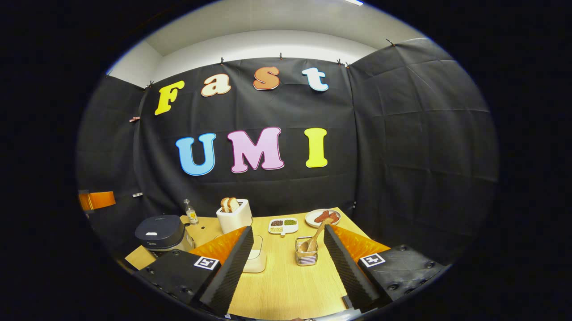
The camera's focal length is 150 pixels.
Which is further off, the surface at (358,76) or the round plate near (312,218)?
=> surface at (358,76)
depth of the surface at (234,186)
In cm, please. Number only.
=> 92.9
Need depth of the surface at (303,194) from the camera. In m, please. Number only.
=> 1.039
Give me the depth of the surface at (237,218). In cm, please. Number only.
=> 62.3
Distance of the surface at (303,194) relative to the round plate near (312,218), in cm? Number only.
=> 28.4
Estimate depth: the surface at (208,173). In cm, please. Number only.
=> 88.2
